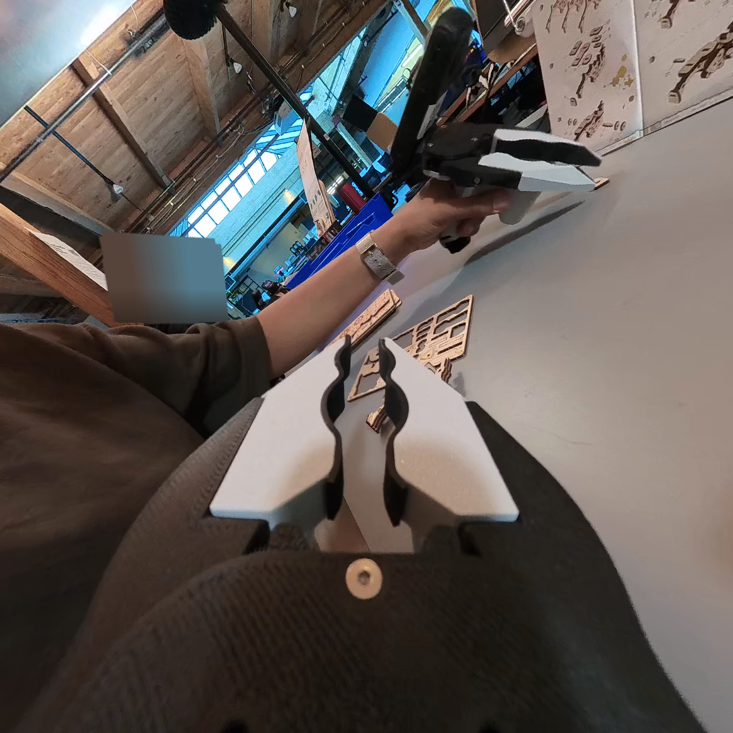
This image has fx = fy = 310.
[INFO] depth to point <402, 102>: 443 cm
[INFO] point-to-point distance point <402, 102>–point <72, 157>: 423 cm
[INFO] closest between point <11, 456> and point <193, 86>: point <11, 456>
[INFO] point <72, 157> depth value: 350 cm
